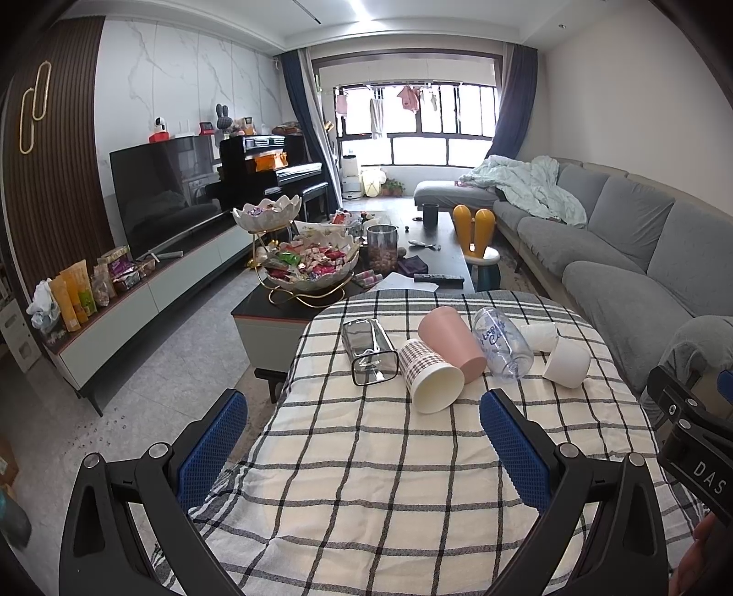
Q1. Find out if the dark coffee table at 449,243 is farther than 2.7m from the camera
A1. no

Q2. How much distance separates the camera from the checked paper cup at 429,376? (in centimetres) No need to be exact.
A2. 32cm

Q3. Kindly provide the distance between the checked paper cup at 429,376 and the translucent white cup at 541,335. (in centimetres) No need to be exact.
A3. 23cm

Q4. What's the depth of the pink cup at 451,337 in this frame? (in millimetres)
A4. 381mm

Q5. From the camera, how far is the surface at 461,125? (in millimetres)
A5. 3570mm

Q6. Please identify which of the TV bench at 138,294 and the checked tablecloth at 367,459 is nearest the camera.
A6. the checked tablecloth

